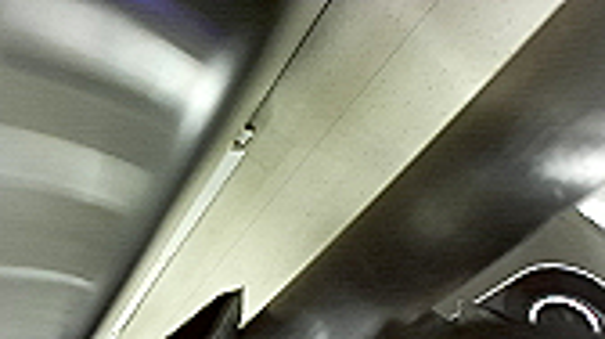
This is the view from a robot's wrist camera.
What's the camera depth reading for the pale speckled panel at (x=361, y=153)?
approx. 0.787 m
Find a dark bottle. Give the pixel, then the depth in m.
no dark bottle visible
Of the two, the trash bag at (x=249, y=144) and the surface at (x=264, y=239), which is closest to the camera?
not in view
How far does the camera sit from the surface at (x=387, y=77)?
approx. 0.728 m
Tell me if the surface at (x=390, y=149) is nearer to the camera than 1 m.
yes
